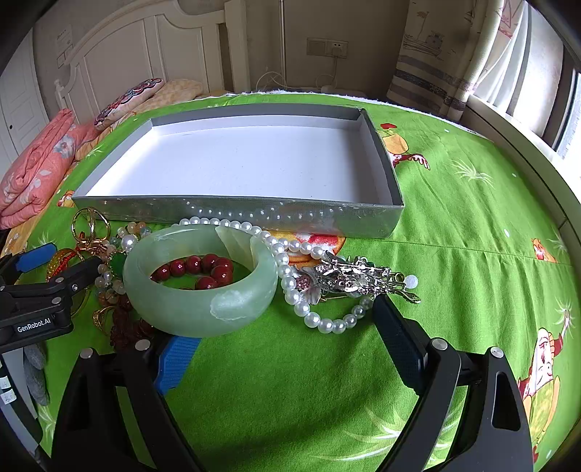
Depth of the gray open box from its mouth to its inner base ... 1.2 in
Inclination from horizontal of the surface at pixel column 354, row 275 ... 8 deg
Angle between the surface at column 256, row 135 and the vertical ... 89 deg
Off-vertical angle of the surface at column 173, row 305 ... 69 deg
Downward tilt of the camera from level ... 52 deg
